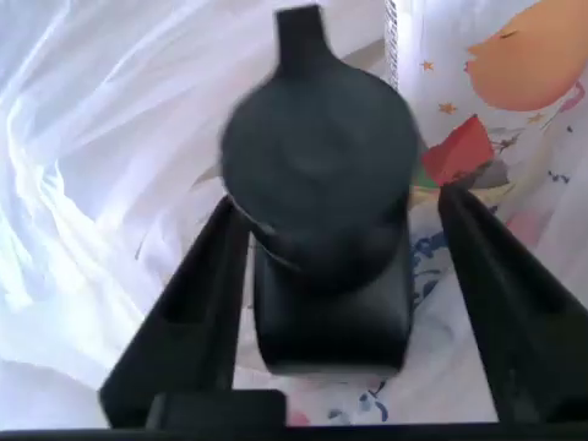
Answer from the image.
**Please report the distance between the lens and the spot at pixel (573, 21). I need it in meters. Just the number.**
0.100

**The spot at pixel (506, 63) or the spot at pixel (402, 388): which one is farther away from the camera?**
spot at pixel (402, 388)

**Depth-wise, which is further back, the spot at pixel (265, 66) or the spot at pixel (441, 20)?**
spot at pixel (265, 66)

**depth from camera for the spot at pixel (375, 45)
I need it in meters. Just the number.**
0.206

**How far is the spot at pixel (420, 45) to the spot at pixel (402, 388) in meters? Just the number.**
0.124

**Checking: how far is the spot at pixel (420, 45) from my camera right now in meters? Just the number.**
0.106

